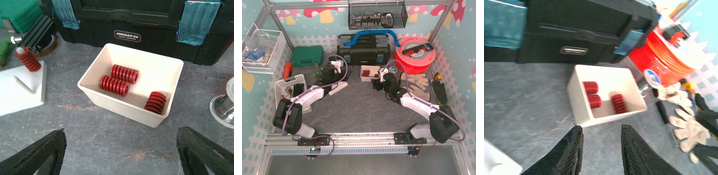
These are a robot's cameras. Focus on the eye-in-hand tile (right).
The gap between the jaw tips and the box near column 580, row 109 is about 6.7 inches.
